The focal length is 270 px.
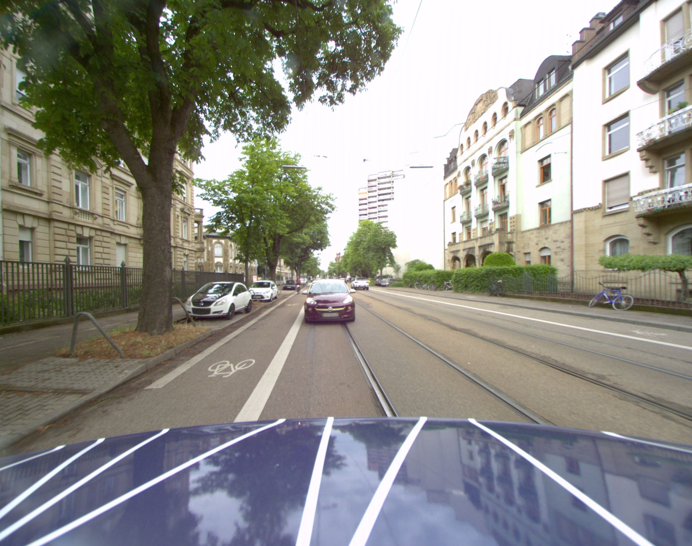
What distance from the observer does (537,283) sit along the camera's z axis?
1963 cm

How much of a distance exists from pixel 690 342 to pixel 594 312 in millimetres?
4757

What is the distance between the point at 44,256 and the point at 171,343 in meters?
13.5

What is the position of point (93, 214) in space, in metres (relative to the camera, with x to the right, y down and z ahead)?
(-15.55, -3.61, 16.14)

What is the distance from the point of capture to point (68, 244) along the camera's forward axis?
14492 mm

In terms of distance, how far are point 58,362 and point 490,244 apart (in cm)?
2883

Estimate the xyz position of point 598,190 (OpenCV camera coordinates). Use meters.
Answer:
(16.11, -5.22, 18.68)

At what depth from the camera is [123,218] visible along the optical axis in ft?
63.6

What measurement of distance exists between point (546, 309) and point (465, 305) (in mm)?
3602

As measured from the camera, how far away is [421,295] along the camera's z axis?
987 inches

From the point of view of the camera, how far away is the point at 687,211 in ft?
44.4

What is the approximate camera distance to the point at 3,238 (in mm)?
11522

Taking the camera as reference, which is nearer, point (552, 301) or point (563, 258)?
point (552, 301)

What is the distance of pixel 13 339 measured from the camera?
22.0ft

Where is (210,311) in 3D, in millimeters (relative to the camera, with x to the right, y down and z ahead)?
(-4867, 1393, 9532)

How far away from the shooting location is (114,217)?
1819 cm

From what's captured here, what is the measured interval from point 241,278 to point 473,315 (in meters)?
23.2

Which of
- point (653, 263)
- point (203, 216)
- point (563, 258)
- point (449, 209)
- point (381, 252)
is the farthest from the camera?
point (381, 252)

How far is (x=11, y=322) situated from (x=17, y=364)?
3.74 metres

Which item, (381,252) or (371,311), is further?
(381,252)

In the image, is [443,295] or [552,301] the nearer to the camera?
[552,301]

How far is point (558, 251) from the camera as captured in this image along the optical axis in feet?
70.5

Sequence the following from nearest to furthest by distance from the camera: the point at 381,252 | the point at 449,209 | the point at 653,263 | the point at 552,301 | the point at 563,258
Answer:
the point at 653,263 < the point at 552,301 < the point at 563,258 < the point at 449,209 < the point at 381,252
